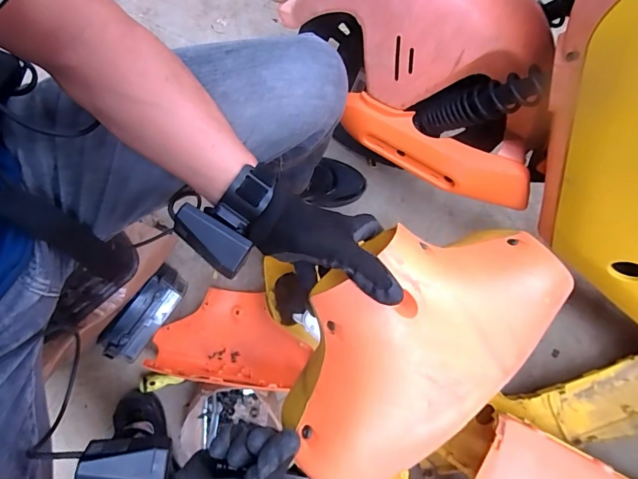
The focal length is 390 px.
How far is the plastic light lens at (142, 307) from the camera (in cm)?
74.7
